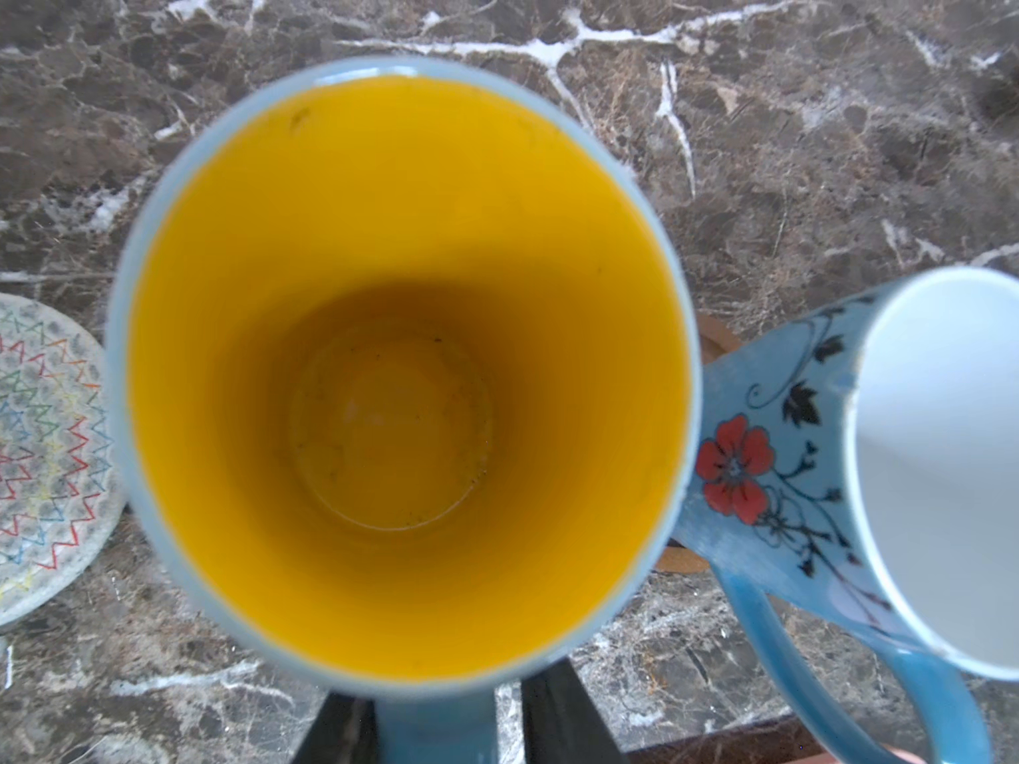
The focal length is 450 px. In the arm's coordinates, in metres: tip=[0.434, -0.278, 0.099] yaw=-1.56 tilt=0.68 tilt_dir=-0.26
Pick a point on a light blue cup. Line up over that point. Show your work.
Light blue cup: pixel (892, 486)
Where the gripper would land: (450, 659)
Gap right in the image ≈ 0.144 m
Gap up in the image ≈ 0.032 m
Image right, in the arm's axes = (cos(yaw), sin(yaw)) = (cos(-1.56), sin(-1.56)) = (0.011, -1.000)
Image up, in the arm's axes = (-sin(yaw), cos(yaw)) = (1.000, 0.011)
Move = gap right × image right + gap up × image up = 0.144 × (0.011, -1.000) + 0.032 × (1.000, 0.011) = (0.034, -0.144) m
Goal = tip + move = (0.434, -0.278) + (0.034, -0.144) = (0.468, -0.422) m
Distance to move = √(0.034² + (-0.144)²) = 0.148 m
Lined up to begin with (within 0.02 m)? 0.148 ≥ 0.02, so no
